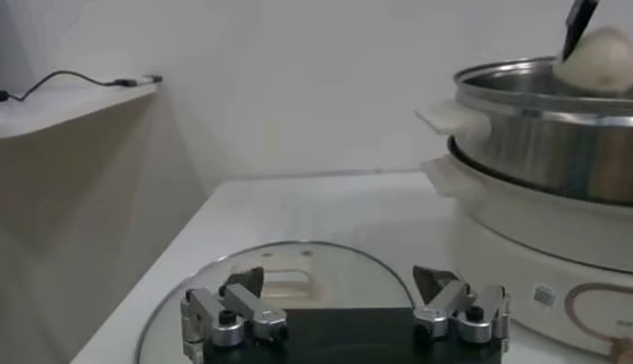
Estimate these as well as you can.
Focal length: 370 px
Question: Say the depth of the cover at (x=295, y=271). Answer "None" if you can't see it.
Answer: 36.2 centimeters.

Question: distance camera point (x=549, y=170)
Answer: 27.3 centimeters.

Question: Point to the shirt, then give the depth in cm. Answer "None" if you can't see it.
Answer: None

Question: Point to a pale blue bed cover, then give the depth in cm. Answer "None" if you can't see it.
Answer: None

